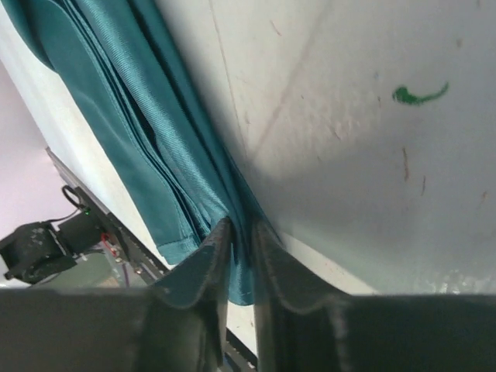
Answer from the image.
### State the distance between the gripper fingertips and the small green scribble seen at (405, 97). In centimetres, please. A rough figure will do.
Close to 9 cm.

